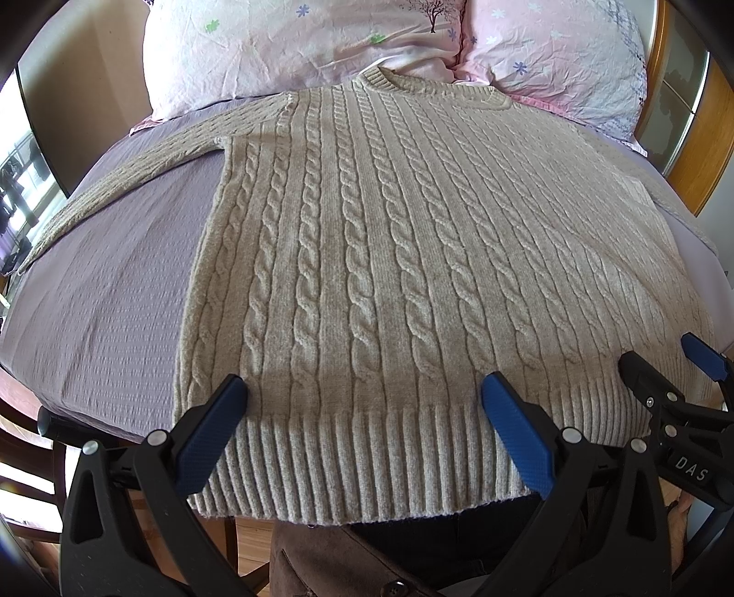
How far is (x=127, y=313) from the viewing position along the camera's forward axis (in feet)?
0.45

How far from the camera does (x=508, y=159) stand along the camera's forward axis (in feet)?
0.67

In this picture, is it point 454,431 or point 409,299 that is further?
point 409,299

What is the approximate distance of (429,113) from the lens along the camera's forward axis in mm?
246

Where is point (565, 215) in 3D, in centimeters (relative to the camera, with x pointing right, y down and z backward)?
(15.2, -6.5, -17.0)

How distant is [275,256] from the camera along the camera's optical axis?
146 millimetres

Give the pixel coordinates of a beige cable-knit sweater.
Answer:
(367, 256)

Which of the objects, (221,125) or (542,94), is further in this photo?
(542,94)

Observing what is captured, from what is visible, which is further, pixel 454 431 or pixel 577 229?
pixel 577 229

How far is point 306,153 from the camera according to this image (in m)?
0.20

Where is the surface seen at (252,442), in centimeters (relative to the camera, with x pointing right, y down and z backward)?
(-4.7, 5.8, -9.9)

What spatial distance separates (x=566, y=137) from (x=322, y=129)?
308 mm

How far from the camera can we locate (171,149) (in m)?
0.24

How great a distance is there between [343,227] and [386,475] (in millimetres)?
127

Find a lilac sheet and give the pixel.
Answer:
(106, 285)

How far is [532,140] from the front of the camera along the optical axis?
23.4 centimetres

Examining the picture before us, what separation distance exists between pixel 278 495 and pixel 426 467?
2.38 inches

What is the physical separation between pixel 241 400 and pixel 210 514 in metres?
0.06

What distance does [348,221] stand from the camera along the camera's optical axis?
0.519ft
